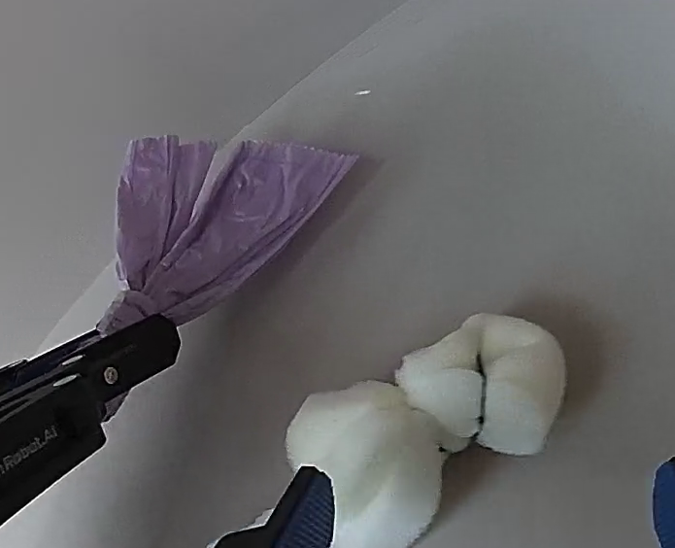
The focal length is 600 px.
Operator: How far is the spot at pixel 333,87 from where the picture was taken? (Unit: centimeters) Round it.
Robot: approx. 32 cm
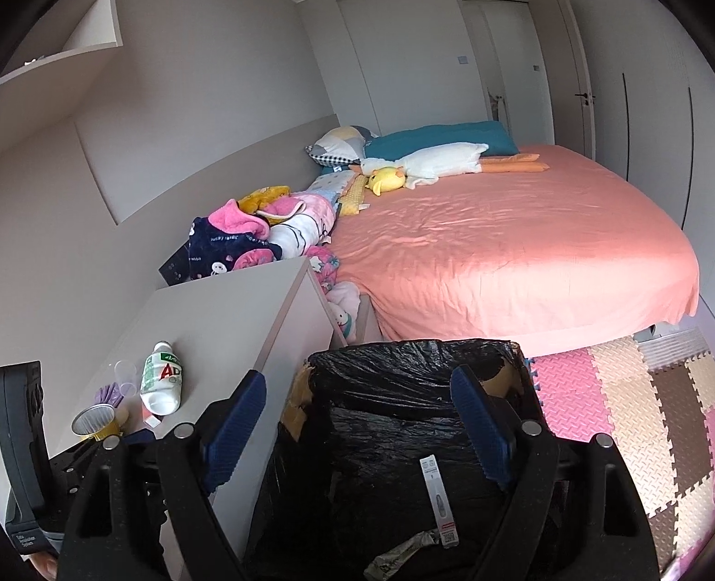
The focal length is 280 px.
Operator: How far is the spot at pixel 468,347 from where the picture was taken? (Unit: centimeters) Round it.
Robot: approx. 35 cm
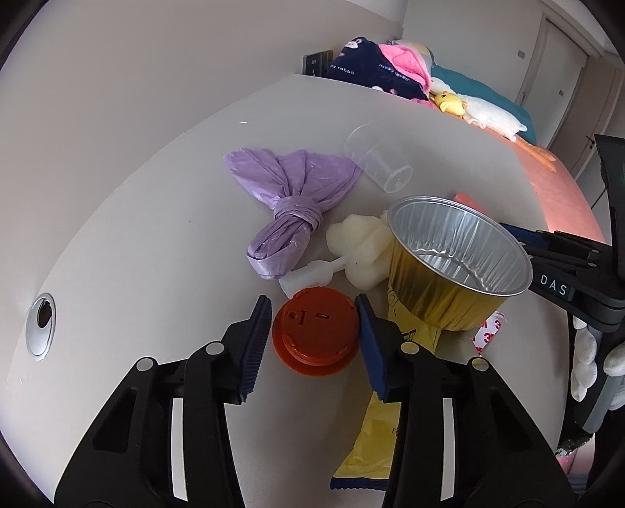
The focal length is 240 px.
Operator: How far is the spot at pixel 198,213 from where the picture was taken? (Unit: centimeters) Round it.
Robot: approx. 17 cm
